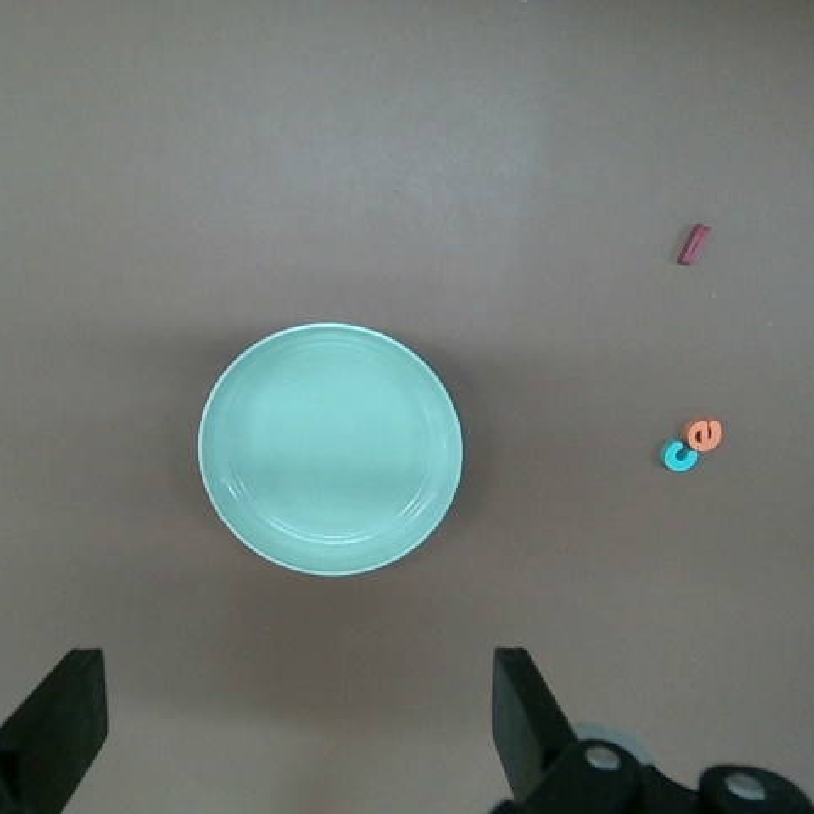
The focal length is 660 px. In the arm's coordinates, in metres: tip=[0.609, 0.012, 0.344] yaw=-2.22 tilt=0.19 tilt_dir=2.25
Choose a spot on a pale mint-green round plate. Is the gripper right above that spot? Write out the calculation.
Pale mint-green round plate: pixel (331, 433)
Spot straight below the gripper: (349, 372)
Gap right in the image: about -0.014 m
Gap up in the image: about -0.047 m
Image right, in the arm's axes = (cos(yaw), sin(yaw)) = (cos(-2.22), sin(-2.22)) = (-0.605, -0.797)
Image up, in the arm's axes = (-sin(yaw), cos(yaw)) = (0.797, -0.605)
Move = gap right * image right + gap up * image up = -0.014 * (-0.605, -0.797) + (-0.047) * (0.797, -0.605) = (-0.029, 0.040) m
New position = tip + move = (0.609, 0.012) + (-0.029, 0.040) = (0.580, 0.052) m
Distance to move = sqrt((-0.029)^2 + 0.040^2) = 0.049 m
Lined up (within 0.02 m)? 0.049 >= 0.02, so no
